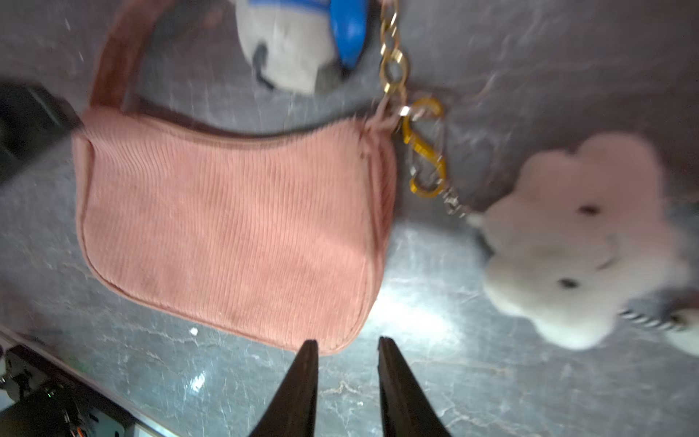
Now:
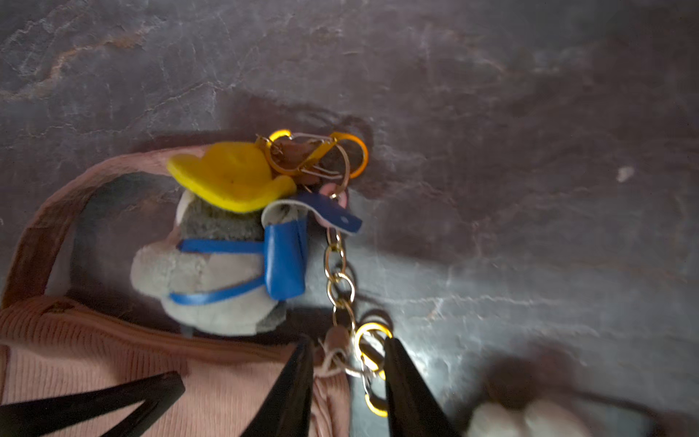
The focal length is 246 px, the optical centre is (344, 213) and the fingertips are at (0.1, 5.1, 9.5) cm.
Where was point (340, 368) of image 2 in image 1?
[394, 115]
